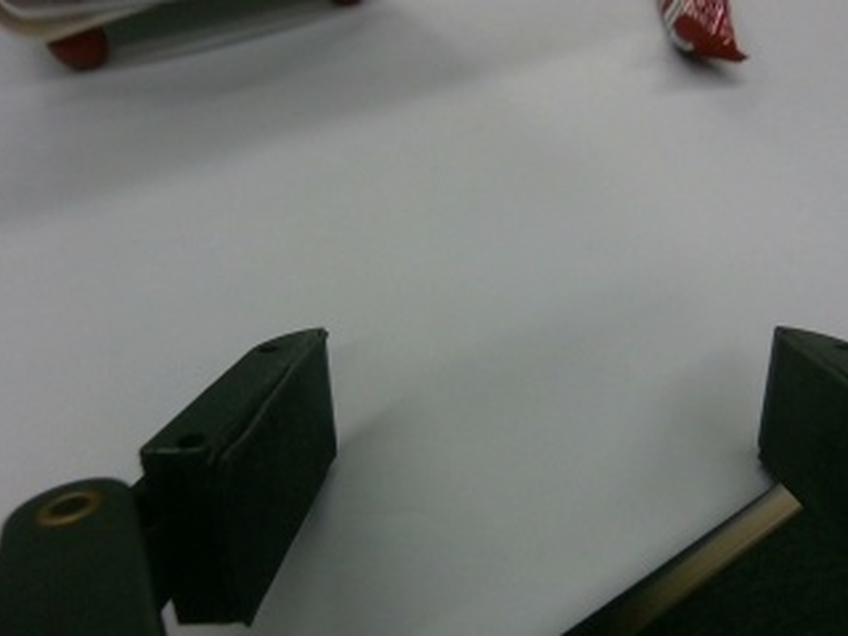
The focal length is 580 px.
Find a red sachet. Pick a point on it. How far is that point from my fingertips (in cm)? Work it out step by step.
Where the fingertips would meet: pixel (552, 356), depth ≈ 11.4 cm
Red sachet: pixel (711, 38), depth ≈ 18.0 cm
Ahead = object depth - fingertip depth = 18.0 - 11.4 = 6.6 cm
Right of the fingertips ≈ 5.6 cm
Down from the fingertips ≈ -9.5 cm
Total distance = √(ahead² + right² + down²) = √(6.6² + 5.6² + (-9.5)²) = 12.9 cm
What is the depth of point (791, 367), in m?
0.083
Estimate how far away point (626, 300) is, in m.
0.127
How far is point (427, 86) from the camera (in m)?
0.184
